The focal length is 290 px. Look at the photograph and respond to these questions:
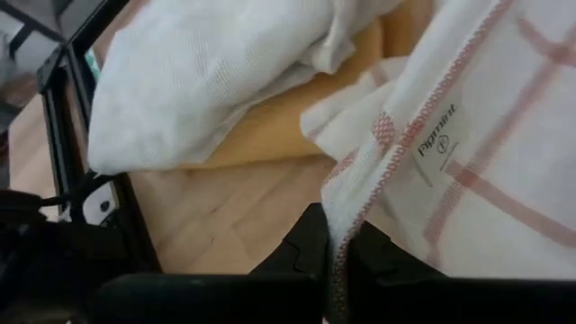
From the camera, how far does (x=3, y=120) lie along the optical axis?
109.6cm

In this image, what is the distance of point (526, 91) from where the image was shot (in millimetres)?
155

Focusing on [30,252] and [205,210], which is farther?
[205,210]

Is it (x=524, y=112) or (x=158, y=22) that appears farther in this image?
(x=158, y=22)

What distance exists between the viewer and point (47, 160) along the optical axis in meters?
0.376

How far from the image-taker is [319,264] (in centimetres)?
6.2

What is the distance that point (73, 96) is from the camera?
0.387 meters

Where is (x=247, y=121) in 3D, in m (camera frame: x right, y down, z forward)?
(-0.029, -0.030, 0.199)

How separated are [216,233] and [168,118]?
0.090 meters

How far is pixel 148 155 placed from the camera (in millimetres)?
189

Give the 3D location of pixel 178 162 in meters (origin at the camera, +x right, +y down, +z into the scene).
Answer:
(-0.075, -0.001, 0.195)

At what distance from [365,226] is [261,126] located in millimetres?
130

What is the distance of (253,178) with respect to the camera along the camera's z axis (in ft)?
0.716

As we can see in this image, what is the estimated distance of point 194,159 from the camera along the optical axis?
0.206 m

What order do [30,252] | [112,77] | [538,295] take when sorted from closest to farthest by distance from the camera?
[538,295]
[30,252]
[112,77]

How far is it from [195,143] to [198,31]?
2.73 inches

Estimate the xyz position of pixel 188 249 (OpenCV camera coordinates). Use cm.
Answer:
(-7.9, 6.6, 22.4)

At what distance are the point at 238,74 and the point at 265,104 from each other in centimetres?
3.6

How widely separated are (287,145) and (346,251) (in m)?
0.128

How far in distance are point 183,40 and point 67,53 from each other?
1.118 feet

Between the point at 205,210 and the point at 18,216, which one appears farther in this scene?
the point at 205,210

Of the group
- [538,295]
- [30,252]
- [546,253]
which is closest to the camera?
[538,295]

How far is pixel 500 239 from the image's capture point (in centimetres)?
14.2
